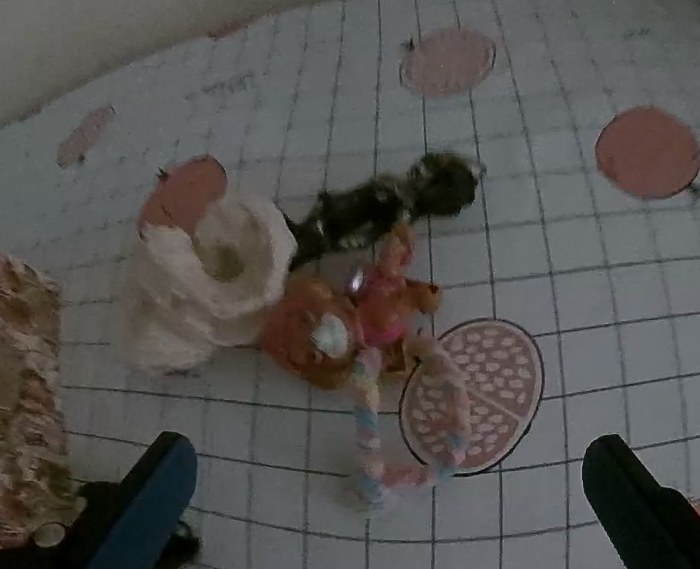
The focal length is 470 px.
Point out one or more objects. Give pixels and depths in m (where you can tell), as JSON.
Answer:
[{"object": "cream fluffy scrunchie", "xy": [216, 288], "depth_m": 0.205}, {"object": "gridded cloth", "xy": [604, 354], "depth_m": 0.184}, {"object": "pastel braided rope", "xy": [366, 422]}]

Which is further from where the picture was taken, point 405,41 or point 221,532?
point 405,41

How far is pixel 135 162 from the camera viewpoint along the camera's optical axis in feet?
1.057

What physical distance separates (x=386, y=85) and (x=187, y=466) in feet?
0.847

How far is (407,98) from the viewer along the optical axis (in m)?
0.273

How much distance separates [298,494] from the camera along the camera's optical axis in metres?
0.197

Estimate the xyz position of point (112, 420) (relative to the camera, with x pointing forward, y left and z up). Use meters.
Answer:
(0.240, 0.141, -0.078)

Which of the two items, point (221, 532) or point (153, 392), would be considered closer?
point (221, 532)

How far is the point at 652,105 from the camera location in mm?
225

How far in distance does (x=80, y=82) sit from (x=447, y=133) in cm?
46.4

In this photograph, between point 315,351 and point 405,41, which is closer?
point 315,351

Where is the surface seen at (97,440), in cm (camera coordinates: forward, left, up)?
(23.8, 15.3, -9.1)

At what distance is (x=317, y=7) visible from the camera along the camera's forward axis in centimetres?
34.2

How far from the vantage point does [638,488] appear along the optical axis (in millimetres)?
70

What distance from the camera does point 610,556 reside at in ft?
0.486

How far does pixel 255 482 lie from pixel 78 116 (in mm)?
391

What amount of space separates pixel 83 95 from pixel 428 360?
0.444 m

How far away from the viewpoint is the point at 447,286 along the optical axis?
0.218 m
